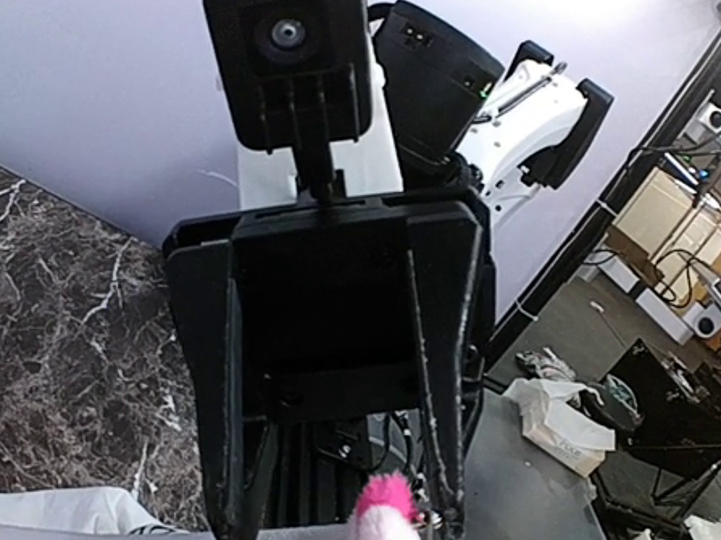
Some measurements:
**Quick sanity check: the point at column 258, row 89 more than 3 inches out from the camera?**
Yes

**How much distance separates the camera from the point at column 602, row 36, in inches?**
About 25.3 inches

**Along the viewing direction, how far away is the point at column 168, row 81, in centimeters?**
About 66.4 centimeters

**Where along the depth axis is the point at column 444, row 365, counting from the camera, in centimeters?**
About 12.0 centimeters

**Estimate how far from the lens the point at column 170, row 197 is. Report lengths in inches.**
About 28.9 inches

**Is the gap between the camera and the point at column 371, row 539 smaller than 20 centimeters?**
Yes

